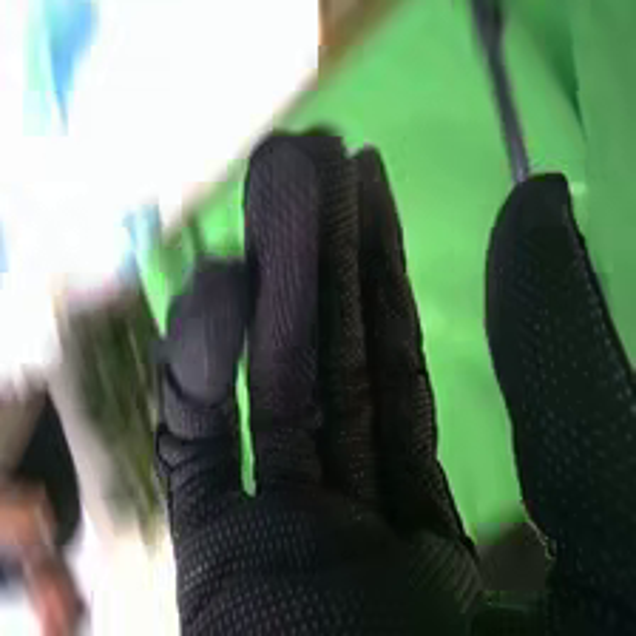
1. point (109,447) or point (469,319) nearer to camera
Point (469,319).
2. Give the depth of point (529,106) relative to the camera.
40.6 inches.
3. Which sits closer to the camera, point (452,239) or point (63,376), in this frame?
Point (452,239).
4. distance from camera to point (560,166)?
40.6 inches.
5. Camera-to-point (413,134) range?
43.4 inches.
